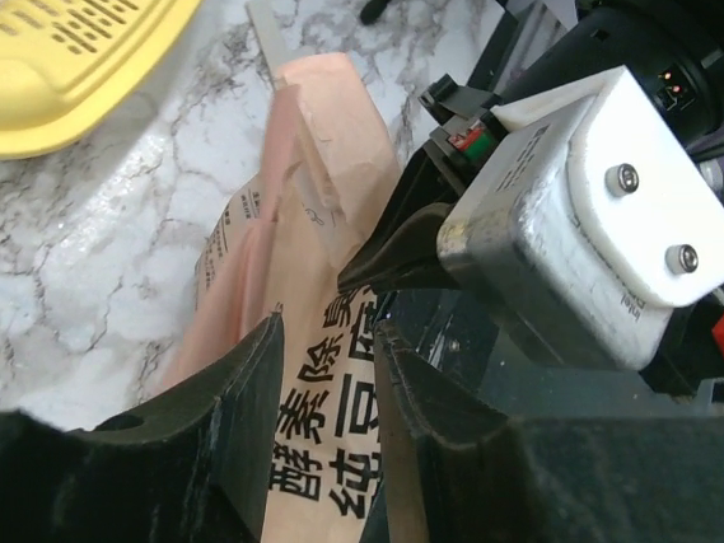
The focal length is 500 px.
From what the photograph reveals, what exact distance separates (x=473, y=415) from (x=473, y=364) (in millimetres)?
421

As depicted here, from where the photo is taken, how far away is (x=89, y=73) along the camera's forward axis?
26.4 centimetres

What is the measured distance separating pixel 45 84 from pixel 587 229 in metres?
0.266

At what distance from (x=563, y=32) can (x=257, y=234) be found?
64.6 centimetres

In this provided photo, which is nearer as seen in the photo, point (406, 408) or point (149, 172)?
point (406, 408)

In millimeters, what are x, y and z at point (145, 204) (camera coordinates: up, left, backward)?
(49, 156, -355)

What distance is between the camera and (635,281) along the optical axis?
88mm

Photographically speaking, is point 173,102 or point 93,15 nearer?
point 93,15

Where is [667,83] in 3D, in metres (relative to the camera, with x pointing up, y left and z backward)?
(0.056, -0.091, -0.149)

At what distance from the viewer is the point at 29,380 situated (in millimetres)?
298

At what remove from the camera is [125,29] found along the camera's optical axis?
27.7 cm

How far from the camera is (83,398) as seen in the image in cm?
31.1

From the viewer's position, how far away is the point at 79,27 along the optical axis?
0.878 ft

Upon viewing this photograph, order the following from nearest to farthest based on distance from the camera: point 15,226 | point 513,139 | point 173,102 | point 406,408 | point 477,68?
point 406,408
point 513,139
point 15,226
point 173,102
point 477,68

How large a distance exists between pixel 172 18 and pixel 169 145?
0.097 meters

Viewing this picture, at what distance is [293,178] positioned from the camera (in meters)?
0.239

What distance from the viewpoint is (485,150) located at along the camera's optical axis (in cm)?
14.3

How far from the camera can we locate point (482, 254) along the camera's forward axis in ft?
0.298

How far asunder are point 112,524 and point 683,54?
0.179 m

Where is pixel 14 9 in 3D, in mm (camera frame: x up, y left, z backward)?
(140, 185, -257)

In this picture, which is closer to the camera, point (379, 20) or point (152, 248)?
point (152, 248)

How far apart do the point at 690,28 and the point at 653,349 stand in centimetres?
11.1

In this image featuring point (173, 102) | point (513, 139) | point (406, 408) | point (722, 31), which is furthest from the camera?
point (173, 102)
